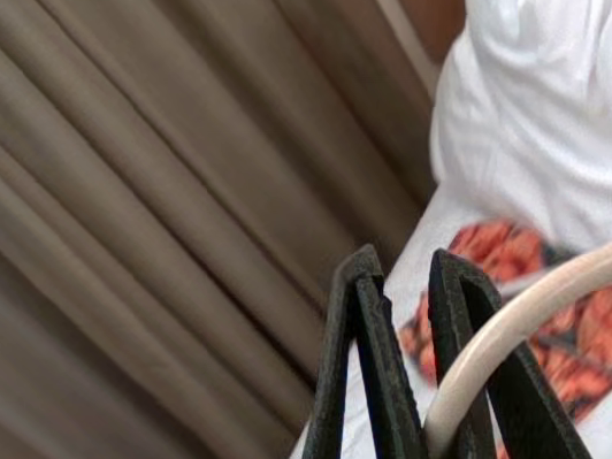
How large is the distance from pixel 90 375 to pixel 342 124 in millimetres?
905

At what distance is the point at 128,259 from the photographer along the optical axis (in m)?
1.59

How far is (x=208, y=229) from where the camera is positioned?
166.5 centimetres

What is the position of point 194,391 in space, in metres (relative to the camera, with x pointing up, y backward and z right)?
(-0.347, -1.560, -0.236)

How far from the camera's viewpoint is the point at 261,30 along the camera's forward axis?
1.90m

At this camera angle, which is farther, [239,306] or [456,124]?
[239,306]

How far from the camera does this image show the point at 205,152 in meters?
1.74

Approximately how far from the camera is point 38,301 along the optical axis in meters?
1.53

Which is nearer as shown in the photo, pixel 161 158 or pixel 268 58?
pixel 161 158

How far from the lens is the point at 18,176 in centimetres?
145.1

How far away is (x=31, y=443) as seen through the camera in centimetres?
145.2

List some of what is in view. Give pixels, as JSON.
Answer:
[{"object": "slim cream hanger", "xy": [607, 259]}]

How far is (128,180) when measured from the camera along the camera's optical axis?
160.9 cm

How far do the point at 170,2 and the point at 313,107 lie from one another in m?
0.42

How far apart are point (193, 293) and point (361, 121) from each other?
723mm

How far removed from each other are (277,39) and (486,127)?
95.4 cm

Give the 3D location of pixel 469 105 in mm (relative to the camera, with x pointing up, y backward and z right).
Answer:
(189, -1134, 252)

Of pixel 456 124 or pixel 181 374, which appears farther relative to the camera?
pixel 181 374
